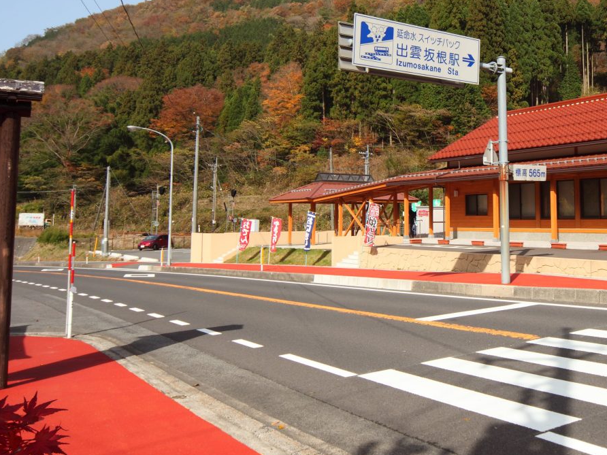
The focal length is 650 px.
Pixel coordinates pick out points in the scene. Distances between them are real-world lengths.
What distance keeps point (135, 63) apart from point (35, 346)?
70829 millimetres

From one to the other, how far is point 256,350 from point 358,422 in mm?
4251

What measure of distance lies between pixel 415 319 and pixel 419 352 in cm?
306

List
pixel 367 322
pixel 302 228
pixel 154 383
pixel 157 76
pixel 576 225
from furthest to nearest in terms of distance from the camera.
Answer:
1. pixel 157 76
2. pixel 302 228
3. pixel 576 225
4. pixel 367 322
5. pixel 154 383

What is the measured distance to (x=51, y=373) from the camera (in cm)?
941

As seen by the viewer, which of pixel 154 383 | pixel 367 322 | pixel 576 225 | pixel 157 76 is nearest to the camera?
pixel 154 383

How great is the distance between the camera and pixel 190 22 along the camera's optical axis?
74332 millimetres

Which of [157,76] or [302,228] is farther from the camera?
[157,76]

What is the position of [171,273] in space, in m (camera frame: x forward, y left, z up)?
(32.94, 5.78, -1.98)

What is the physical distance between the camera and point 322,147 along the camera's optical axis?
55.6 m

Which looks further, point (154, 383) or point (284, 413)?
point (154, 383)

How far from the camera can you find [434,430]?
5.77m

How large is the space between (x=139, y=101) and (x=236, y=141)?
46.2ft

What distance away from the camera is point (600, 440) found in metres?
5.00

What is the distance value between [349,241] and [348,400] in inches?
872

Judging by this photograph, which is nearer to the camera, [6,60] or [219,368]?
[219,368]

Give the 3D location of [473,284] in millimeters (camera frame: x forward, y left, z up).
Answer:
(15413, -4110, -1384)

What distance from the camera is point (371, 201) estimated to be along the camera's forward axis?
25.7 metres

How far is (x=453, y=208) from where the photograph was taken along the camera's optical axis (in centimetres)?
2859

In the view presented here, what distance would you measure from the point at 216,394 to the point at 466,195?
21976 mm

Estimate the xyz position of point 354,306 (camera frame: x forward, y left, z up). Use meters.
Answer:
(14.67, -1.19, -1.70)

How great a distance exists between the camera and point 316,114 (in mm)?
57301

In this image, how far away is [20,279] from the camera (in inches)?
1406
